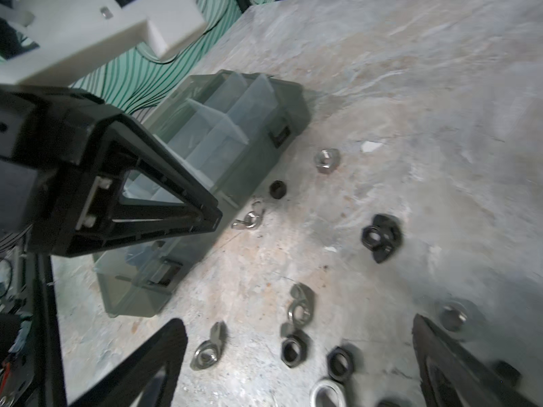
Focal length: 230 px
Where along the depth axis is point (92,153), counting from the camera? -> Approx. 0.108 metres
Can you measure point (283,23) to point (418,212)? -> Approx. 0.496 metres
is point (418,212) closer than 0.4 metres to the camera -> Yes
What's the distance between point (92,153) and point (274,250)? -> Approx. 0.162 metres
